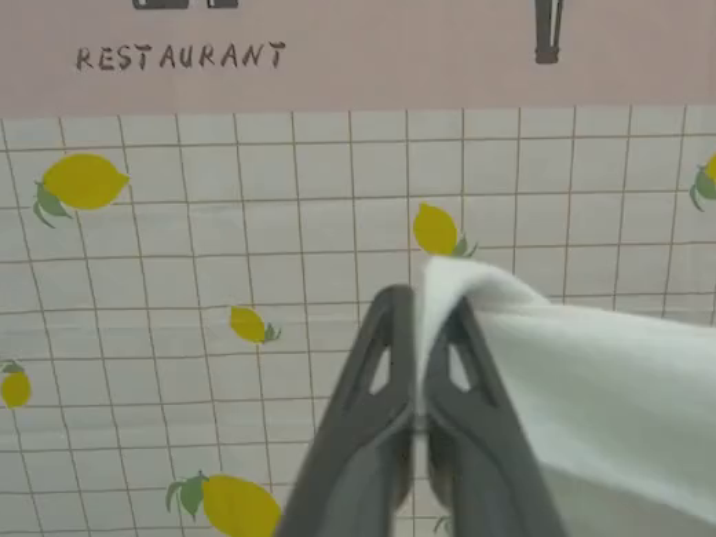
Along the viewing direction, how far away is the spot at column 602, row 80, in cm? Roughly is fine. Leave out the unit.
56
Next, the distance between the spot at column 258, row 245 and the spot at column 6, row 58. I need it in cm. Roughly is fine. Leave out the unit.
26
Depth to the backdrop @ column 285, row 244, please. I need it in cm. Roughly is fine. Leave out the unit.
61
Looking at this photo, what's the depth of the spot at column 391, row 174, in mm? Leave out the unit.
592
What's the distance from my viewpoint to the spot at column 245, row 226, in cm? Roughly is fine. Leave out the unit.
61
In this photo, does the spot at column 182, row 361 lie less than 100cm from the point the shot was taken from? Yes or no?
Yes.
